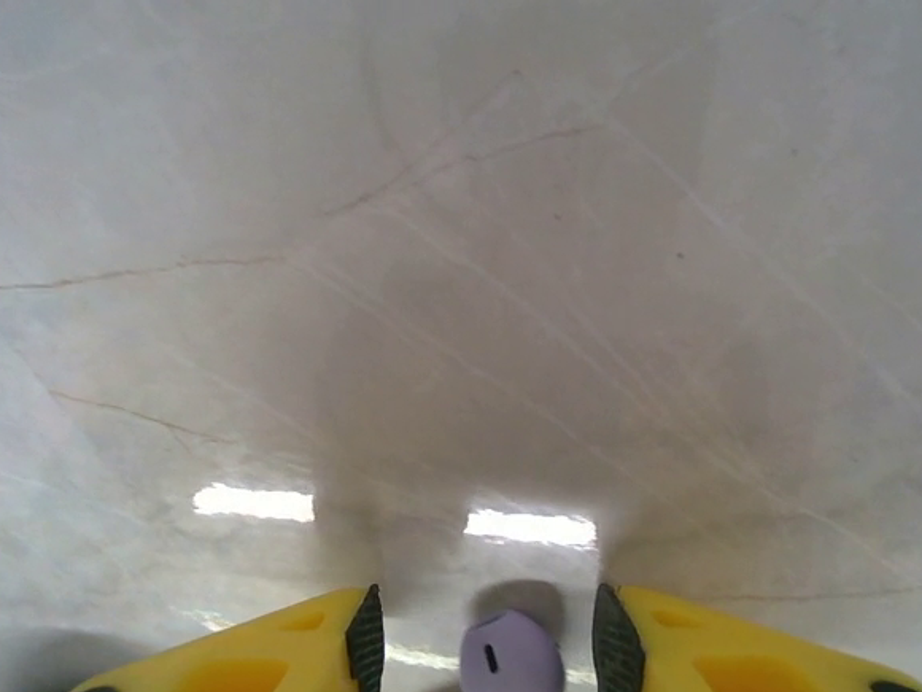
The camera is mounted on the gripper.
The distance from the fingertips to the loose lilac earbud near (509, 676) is 9 millimeters.
